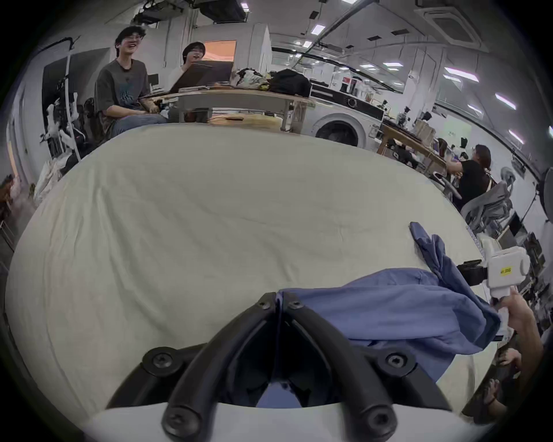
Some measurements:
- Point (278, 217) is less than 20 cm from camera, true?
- no
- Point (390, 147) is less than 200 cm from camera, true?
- no
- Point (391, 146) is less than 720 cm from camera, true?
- yes
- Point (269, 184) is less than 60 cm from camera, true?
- yes
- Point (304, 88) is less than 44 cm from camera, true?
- no
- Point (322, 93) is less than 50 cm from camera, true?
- no
